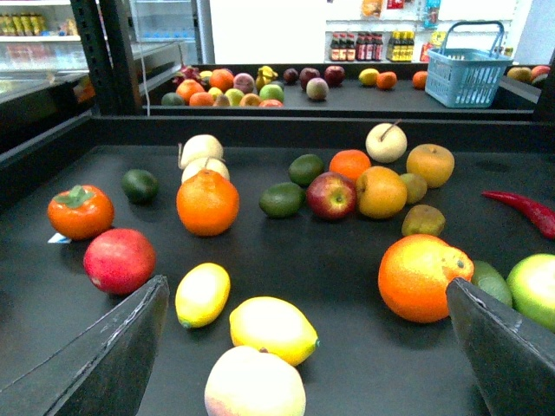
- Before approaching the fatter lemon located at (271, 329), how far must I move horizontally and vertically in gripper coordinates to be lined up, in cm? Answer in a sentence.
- The alignment correction needed for the fatter lemon located at (271, 329) in gripper coordinates is 1.4 cm left and 19.9 cm down.
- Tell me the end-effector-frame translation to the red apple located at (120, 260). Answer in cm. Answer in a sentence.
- Measured from the fingertips in the end effector's frame, the red apple located at (120, 260) lies 19.9 cm left, 18.9 cm down and 25.4 cm forward.
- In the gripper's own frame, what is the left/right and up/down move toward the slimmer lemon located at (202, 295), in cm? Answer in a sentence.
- The sideways and vertical offset from the gripper's axis to the slimmer lemon located at (202, 295) is 9.4 cm left and 20.6 cm down.
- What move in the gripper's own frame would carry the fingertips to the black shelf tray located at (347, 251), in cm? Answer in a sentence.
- The hand-frame displacement from the fingertips to the black shelf tray located at (347, 251) is 9.7 cm right, 24.9 cm down and 35.3 cm forward.
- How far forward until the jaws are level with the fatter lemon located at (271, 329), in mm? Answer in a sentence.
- Ignoring sideways offset, the fatter lemon located at (271, 329) is ahead of the fingertips along the tool axis by 159 mm.
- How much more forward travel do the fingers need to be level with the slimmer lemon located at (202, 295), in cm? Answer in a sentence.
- Along the tool axis, the slimmer lemon located at (202, 295) sits beyond the tool tip by 21.4 cm.
